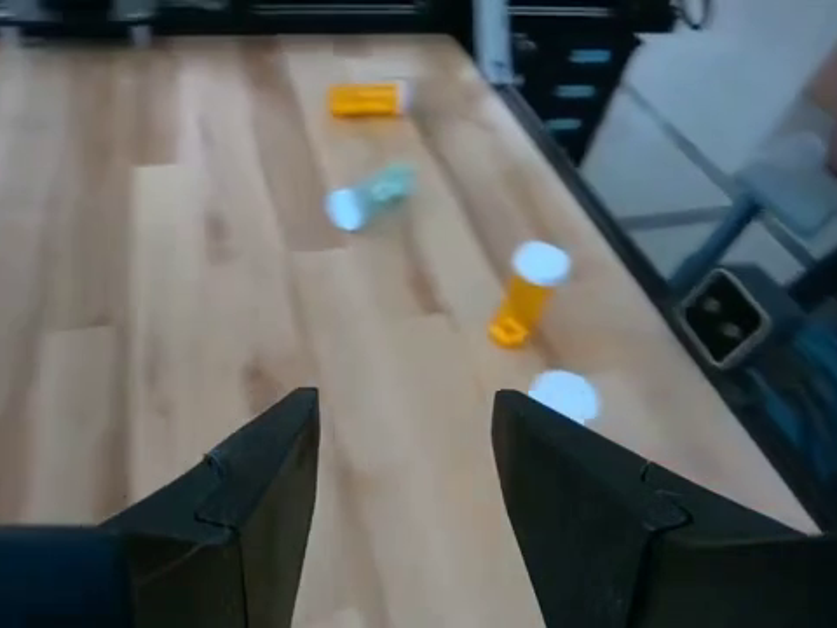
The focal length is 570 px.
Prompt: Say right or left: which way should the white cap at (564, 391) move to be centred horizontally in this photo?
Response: left

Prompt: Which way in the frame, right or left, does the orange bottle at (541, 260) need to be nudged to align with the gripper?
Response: left

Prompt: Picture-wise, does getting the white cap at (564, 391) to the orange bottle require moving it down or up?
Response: up

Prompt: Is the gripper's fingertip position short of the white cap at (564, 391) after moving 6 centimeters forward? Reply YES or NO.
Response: YES

